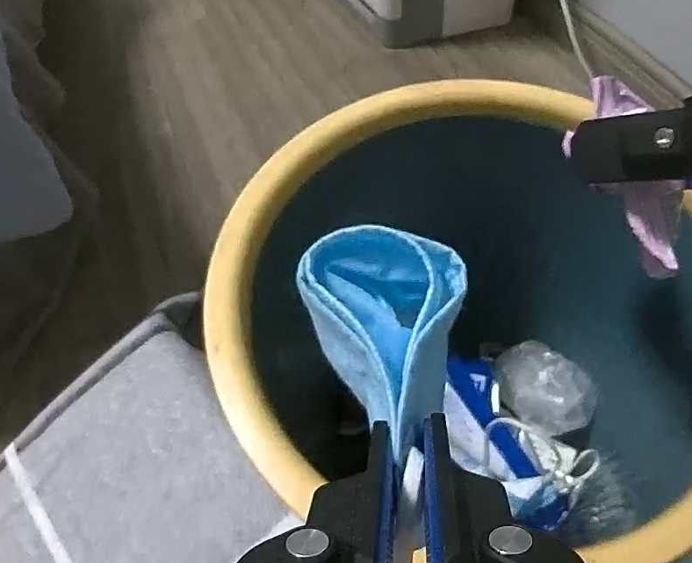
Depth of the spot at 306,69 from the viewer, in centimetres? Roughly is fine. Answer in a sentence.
That's 75 centimetres.
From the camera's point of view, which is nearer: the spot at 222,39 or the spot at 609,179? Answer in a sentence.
The spot at 609,179 is in front.
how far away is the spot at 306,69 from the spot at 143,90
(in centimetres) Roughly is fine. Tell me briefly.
Looks like 26 centimetres.
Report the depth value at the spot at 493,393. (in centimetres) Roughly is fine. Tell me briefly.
Approximately 37 centimetres.
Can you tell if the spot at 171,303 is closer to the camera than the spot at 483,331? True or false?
True
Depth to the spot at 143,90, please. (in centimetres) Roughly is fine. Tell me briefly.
Close to 76 centimetres.
